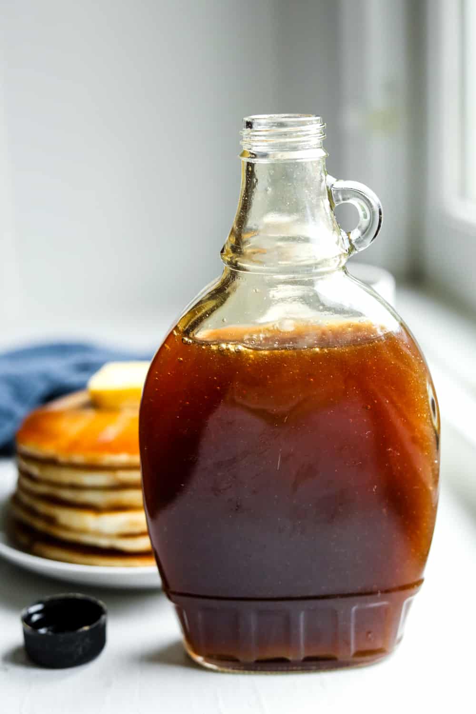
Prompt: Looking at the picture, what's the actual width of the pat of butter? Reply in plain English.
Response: The real width of the pat of butter is roughly 2.8 cm.

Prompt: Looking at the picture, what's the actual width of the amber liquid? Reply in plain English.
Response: The real width of the amber liquid is roughly 10.0 cm.

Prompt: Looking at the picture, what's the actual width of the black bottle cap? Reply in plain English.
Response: The real width of the black bottle cap is roughly 3.0 cm.

